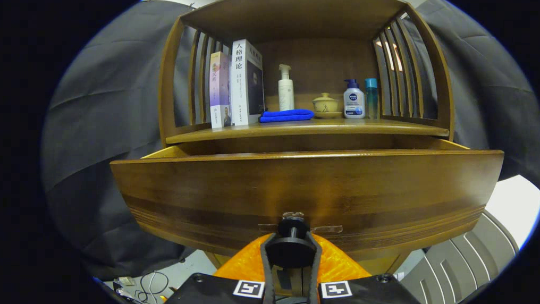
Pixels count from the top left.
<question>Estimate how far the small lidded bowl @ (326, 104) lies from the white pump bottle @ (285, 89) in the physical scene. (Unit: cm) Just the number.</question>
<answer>12.4</answer>
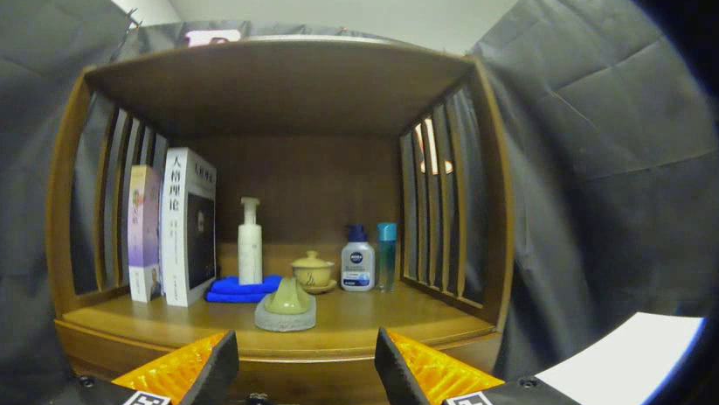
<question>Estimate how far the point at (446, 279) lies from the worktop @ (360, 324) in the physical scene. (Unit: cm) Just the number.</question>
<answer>17.2</answer>
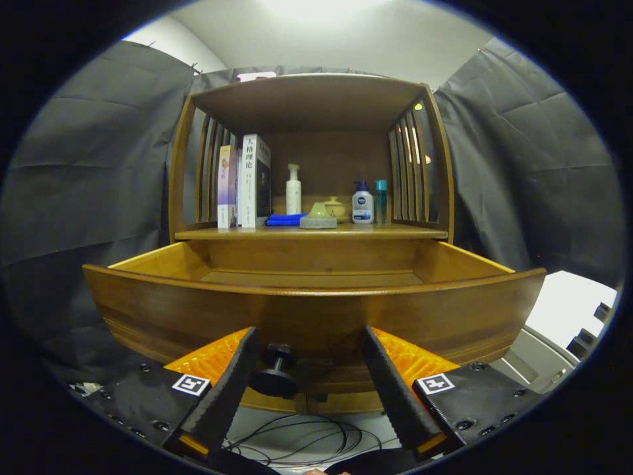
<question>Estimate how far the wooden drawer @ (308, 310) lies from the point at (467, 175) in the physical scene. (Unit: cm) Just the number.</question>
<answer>122.6</answer>
